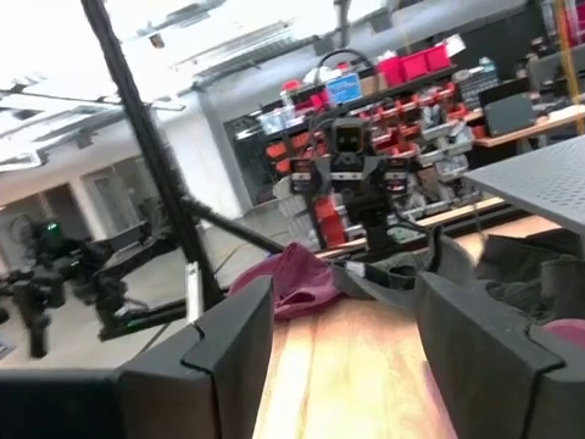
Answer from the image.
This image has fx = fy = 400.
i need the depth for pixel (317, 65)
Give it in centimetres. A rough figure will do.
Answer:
513
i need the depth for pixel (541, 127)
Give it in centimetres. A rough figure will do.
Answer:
211
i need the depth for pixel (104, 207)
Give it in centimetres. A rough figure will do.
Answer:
521
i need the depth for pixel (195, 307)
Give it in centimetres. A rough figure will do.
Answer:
75
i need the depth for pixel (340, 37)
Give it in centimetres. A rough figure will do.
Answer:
506
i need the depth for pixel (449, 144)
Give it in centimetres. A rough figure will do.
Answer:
227
